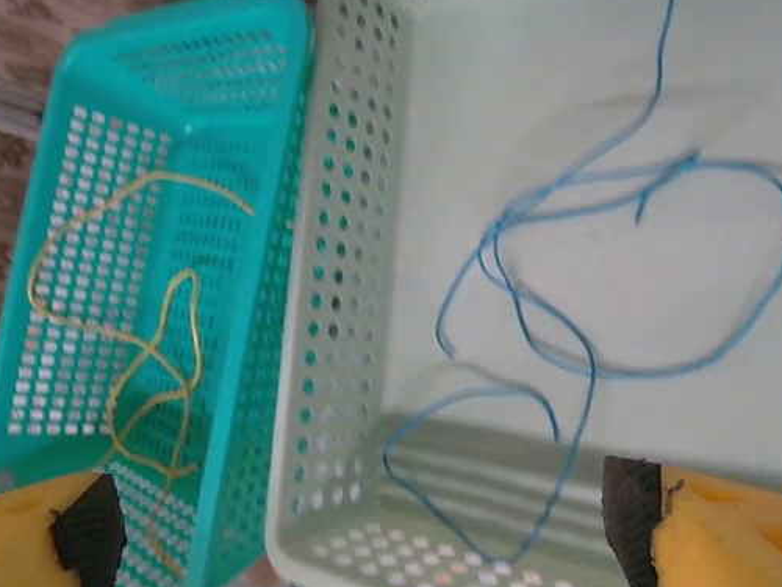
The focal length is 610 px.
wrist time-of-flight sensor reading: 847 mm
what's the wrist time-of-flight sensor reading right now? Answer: the wrist time-of-flight sensor reads 847 mm.
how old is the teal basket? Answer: i can't tell its age from the photo.
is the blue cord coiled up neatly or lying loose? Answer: it's lying loose in messy loops.
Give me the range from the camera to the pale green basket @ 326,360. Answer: 32.4 centimetres
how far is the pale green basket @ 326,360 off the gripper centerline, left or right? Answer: 1.7 centimetres left
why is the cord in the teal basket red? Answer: it's not red, it's yellow.
